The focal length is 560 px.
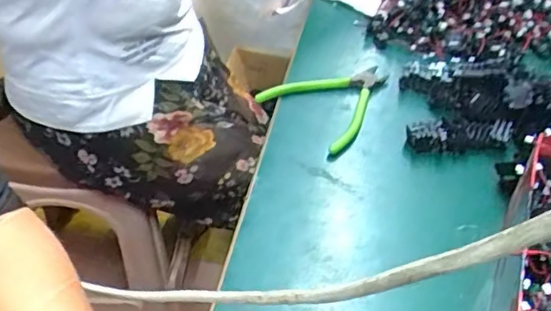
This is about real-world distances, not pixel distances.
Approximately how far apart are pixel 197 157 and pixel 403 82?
39.3cm

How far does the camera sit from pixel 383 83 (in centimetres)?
60.4

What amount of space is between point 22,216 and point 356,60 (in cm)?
40.7

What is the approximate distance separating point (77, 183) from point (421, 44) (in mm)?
564

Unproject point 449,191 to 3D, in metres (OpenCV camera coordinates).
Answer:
(0.150, 0.031, 0.488)

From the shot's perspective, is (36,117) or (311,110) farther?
(36,117)

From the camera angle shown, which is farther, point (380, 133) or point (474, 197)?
point (380, 133)

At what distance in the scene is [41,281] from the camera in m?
0.320

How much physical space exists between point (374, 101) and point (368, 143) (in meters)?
0.065

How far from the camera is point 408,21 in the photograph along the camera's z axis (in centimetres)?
65.7

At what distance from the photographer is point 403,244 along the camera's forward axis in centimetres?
45.3

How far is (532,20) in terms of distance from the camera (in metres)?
0.647

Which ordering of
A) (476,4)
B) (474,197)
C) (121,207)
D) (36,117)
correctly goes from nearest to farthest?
(474,197) < (476,4) < (36,117) < (121,207)

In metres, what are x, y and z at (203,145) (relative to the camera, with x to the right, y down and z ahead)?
(-0.113, -0.016, 0.887)

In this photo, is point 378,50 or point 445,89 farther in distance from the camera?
point 378,50

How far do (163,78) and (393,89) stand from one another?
1.205ft

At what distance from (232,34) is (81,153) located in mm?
847

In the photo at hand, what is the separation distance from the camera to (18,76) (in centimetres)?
79.9

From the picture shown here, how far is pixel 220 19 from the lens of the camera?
62.99 inches

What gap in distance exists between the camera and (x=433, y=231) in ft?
1.518

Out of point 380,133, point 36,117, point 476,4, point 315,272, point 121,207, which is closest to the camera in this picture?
point 315,272

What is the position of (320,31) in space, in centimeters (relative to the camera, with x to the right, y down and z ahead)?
(5.5, -15.3, 69.5)

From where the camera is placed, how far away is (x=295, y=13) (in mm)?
1428
